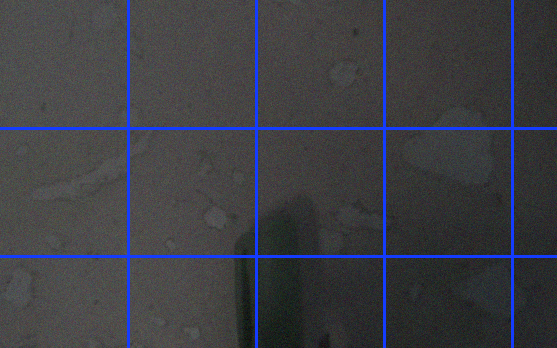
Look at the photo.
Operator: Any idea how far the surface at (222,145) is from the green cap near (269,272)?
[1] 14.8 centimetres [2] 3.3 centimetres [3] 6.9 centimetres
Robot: 2
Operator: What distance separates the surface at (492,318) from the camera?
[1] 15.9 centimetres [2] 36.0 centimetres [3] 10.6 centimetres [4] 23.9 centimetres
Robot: 3
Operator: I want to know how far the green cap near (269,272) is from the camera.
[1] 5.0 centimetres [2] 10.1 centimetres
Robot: 2
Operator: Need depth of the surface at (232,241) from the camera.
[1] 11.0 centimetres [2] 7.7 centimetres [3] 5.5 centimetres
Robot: 1
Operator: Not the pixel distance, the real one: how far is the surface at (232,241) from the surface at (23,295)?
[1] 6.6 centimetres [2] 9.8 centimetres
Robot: 1
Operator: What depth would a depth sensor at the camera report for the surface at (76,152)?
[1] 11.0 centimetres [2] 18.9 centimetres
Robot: 1
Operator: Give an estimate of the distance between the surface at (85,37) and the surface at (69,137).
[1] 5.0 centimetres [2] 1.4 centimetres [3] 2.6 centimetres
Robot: 3
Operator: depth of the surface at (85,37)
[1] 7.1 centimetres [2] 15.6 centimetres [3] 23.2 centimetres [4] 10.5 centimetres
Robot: 4
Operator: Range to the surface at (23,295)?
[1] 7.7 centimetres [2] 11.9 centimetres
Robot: 2
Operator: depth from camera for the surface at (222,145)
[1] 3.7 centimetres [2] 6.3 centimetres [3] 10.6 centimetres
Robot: 3
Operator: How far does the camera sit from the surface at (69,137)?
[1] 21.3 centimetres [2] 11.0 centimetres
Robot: 2
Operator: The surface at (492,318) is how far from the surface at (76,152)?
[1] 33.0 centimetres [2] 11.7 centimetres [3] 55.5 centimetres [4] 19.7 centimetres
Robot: 2
